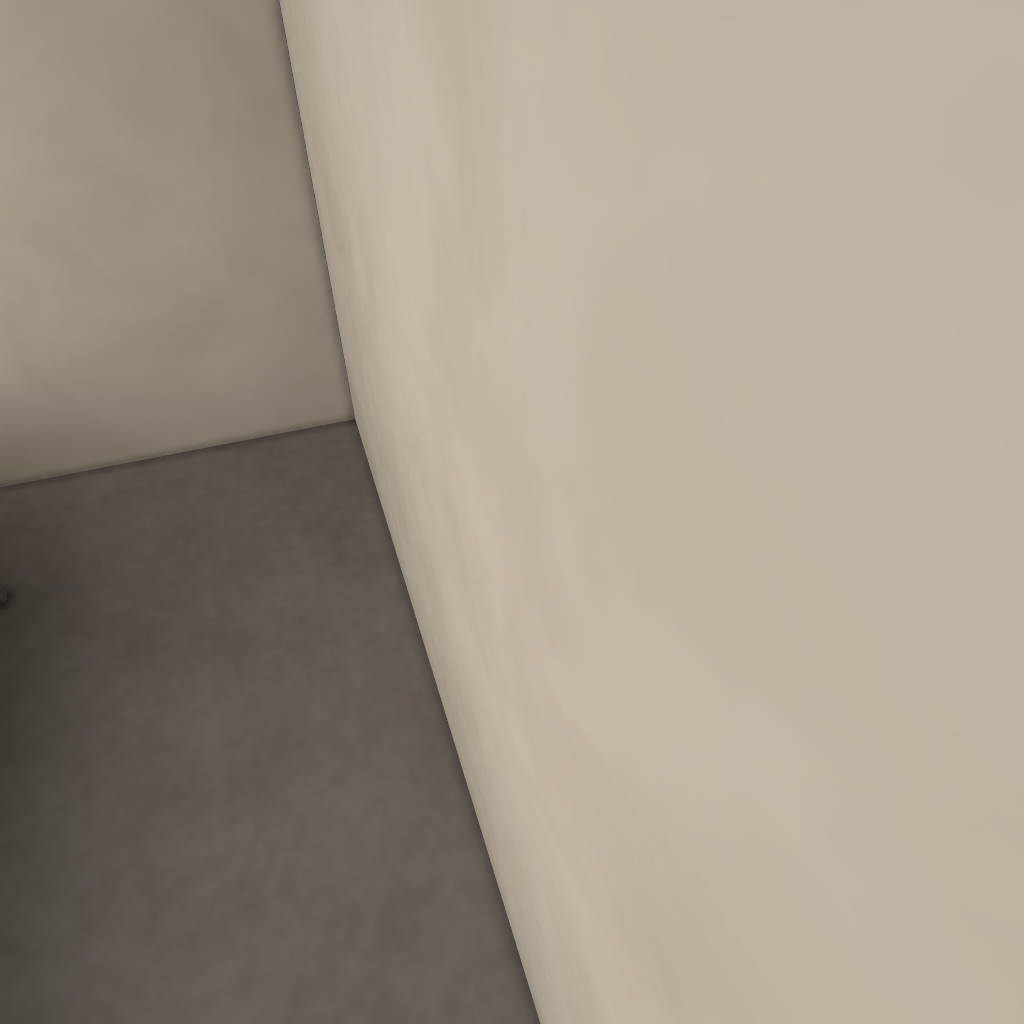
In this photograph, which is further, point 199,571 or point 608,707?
point 199,571

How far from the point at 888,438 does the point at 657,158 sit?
0.139 metres

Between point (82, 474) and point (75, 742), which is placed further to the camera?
point (82, 474)

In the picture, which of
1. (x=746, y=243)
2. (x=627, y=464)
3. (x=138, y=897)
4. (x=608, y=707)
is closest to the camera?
(x=746, y=243)

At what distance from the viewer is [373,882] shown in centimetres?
139.7

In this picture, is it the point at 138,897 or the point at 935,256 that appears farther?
the point at 138,897

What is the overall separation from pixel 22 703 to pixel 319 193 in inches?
59.78

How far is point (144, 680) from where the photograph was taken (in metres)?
1.657

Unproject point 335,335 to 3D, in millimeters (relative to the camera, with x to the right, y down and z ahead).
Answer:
(-586, -586, 2046)

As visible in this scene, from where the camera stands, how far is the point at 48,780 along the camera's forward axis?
1488mm

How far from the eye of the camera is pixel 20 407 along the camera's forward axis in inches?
73.07

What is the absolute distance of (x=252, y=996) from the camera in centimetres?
125.8

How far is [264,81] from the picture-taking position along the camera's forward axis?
1471 millimetres

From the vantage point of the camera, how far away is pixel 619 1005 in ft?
1.954

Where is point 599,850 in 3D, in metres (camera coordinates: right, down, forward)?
(0.076, 0.293, 0.533)

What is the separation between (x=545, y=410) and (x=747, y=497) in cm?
19.9

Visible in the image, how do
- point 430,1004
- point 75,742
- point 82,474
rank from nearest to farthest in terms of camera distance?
point 430,1004 → point 75,742 → point 82,474

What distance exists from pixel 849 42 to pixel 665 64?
0.082 m

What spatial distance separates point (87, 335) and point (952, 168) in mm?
2139

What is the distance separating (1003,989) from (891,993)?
0.058 meters

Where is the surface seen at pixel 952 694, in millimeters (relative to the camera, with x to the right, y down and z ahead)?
(119, 49, 166)

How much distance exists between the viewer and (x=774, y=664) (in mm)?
237

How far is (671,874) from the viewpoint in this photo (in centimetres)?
38.8
